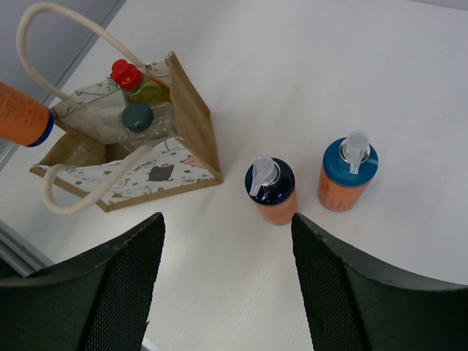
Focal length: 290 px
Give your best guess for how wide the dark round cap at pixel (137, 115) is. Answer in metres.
0.035
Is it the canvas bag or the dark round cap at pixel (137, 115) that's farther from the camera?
canvas bag
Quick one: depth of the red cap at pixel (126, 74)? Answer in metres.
0.325
